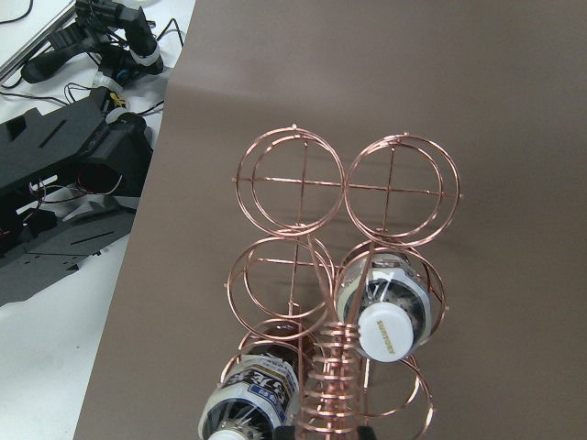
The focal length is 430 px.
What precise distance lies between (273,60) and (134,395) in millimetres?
433

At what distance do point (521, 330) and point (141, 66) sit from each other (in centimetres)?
60.5

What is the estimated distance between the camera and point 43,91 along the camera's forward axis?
679mm

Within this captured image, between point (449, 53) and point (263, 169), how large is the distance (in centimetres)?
25.2

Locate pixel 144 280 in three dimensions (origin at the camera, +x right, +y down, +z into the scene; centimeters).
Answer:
(-18.0, 6.9, 51.4)

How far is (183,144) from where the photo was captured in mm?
525

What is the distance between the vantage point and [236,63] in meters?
0.526

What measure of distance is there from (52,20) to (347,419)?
0.736 m

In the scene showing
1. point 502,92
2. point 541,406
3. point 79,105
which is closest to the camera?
point 541,406

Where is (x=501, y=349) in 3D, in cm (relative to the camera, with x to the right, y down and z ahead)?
(21.9, 13.4, 45.0)

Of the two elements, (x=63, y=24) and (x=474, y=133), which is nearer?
(x=474, y=133)

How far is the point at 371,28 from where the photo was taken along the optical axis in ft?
1.661

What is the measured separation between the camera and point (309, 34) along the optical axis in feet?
1.696

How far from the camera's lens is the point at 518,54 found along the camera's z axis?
0.478m

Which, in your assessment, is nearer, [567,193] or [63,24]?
[567,193]

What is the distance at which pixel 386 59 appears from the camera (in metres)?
0.500

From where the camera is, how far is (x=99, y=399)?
507 mm

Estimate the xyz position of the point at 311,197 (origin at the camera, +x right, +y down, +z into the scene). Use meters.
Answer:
(0.020, -0.029, 0.496)

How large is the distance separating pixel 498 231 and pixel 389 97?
0.193 metres

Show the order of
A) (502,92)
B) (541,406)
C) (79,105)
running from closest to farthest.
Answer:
(541,406) → (502,92) → (79,105)

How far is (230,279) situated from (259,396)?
20.2cm

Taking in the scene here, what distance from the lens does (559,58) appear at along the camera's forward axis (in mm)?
472

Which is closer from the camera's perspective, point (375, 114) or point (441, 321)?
point (441, 321)
